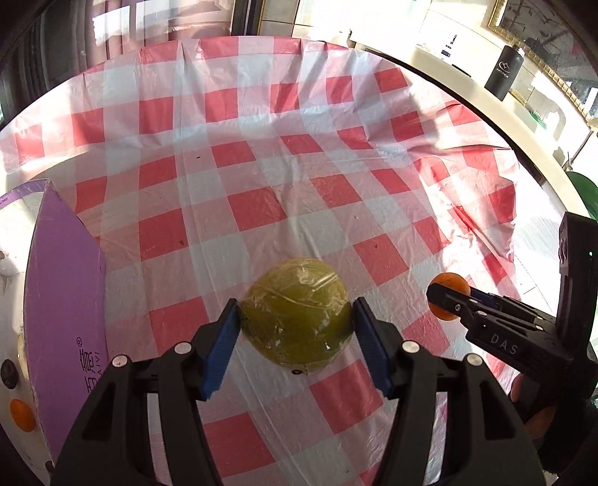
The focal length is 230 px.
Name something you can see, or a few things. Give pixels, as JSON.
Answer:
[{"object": "small orange fruit", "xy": [21, 415]}, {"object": "dark fruit", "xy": [9, 372]}, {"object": "black bottle", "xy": [503, 73]}, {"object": "purple box", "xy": [64, 299]}]

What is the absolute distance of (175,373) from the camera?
0.197ft

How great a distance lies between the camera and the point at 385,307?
22.5 cm

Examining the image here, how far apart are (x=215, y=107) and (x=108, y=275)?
0.285 m

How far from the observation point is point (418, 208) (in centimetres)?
32.5

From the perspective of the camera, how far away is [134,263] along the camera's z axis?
0.196 meters

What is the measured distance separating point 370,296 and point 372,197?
151 mm

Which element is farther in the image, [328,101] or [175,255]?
[328,101]

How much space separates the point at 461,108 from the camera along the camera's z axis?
0.853 feet

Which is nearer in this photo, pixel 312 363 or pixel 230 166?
pixel 312 363

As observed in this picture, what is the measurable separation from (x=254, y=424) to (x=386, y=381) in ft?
0.477

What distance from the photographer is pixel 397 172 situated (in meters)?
0.365

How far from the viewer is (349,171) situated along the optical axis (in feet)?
1.095

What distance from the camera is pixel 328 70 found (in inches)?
12.69

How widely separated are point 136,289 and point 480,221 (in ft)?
1.638

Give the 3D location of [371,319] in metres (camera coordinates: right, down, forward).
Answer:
(0.032, 0.032, 0.095)

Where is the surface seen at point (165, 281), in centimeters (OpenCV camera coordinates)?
(-12.8, 3.4, 19.5)

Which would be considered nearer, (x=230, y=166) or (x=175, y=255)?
(x=175, y=255)
